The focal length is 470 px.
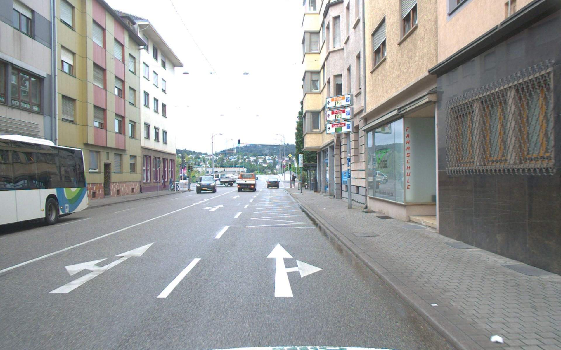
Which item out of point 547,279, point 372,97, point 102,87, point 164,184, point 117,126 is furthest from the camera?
point 164,184

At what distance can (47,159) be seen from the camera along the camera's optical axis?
1977 cm

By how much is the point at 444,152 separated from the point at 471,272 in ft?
14.5

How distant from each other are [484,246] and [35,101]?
26.7 meters

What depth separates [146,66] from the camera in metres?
48.7

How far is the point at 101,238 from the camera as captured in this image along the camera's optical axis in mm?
12332

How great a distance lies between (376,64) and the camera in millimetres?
19102

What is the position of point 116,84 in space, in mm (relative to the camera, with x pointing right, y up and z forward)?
(-13796, 6820, 38598)

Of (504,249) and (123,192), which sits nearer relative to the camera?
(504,249)

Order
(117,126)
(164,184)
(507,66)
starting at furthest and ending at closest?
1. (164,184)
2. (117,126)
3. (507,66)

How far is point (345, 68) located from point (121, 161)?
22881 mm

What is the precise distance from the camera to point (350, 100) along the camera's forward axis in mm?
22914

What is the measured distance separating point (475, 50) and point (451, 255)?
3.76 m

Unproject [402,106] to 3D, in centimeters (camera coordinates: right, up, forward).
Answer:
(372, 198, 1499)

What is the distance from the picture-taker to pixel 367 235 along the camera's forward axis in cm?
1223

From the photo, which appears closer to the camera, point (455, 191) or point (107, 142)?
point (455, 191)

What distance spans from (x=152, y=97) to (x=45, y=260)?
43.9 metres

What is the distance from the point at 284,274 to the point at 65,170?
44.2 ft

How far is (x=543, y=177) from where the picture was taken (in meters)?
7.16

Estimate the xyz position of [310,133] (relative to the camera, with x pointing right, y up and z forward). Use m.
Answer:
(2.11, 3.10, 39.11)

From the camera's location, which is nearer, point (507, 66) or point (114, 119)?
point (507, 66)

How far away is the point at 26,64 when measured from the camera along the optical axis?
80.4ft

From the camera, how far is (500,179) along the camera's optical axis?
27.9 ft
